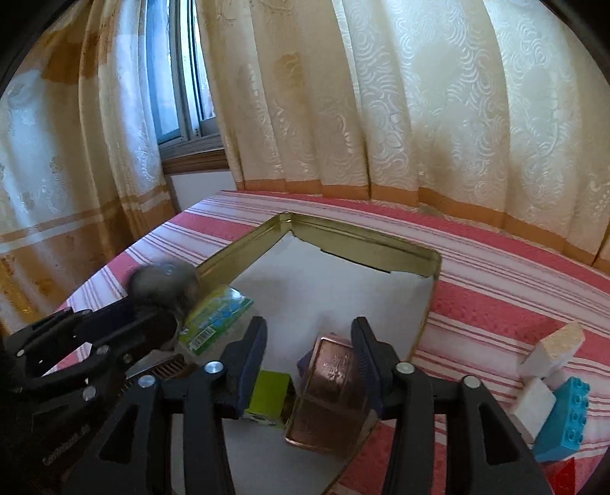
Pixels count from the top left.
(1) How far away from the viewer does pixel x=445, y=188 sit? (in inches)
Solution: 12.8
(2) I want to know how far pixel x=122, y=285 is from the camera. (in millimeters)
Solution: 284
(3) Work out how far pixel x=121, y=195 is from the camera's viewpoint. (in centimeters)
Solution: 75.2
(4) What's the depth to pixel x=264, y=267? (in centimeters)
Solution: 26.9
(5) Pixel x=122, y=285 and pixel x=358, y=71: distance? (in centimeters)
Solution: 48.7
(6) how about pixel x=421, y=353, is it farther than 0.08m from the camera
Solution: Yes.
